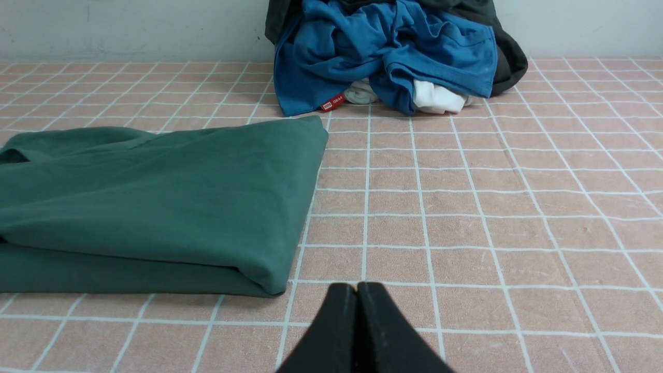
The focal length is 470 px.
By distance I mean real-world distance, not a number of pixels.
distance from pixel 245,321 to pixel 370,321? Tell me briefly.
approx 234 mm
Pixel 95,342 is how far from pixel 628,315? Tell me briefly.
Around 344 mm.
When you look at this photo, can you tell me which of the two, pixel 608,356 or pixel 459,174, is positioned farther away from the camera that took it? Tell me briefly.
Pixel 459,174.
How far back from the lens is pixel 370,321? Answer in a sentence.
It's 93 mm away.
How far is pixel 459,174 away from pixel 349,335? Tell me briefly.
~389 mm
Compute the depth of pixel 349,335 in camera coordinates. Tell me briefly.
Somewhere near 88 mm.
